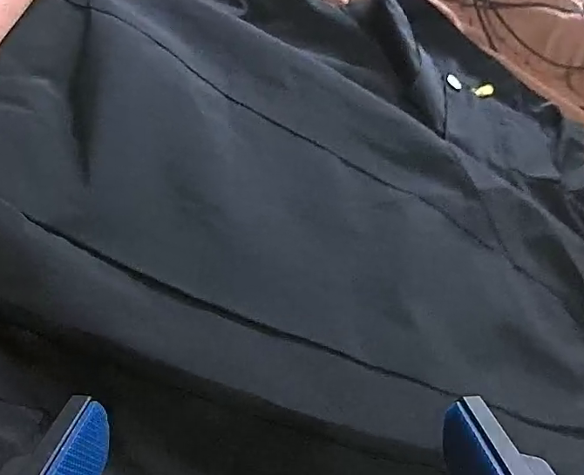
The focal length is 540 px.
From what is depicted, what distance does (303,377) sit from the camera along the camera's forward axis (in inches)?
7.69

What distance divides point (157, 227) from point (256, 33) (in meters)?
0.162

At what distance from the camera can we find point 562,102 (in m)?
0.511

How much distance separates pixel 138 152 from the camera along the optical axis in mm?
213

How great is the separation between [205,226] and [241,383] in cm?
6.7

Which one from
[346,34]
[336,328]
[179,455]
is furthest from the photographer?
[346,34]

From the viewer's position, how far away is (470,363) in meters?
0.238

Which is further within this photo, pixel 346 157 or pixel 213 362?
pixel 346 157

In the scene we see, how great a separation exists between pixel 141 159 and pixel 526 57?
474 mm

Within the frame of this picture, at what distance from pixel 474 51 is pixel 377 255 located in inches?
11.23

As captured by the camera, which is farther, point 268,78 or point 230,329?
point 268,78

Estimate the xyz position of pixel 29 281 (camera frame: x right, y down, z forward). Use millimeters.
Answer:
(-87, 14, 162)

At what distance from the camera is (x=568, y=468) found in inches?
8.90

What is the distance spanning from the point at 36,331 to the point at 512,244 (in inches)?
10.45

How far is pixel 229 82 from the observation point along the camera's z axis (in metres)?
0.275

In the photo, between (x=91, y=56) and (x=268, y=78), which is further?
(x=268, y=78)

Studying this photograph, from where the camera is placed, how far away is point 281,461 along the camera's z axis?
0.560ft

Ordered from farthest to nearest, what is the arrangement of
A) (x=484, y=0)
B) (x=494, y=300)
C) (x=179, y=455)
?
(x=484, y=0) > (x=494, y=300) > (x=179, y=455)

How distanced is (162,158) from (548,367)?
0.224 meters

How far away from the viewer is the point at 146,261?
0.191 metres

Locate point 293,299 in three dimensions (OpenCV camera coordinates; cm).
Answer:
(0.1, 2.5, 21.5)

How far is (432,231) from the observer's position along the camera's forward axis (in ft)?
0.921

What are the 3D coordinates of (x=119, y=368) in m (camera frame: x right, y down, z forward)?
(-0.056, 0.042, 0.165)
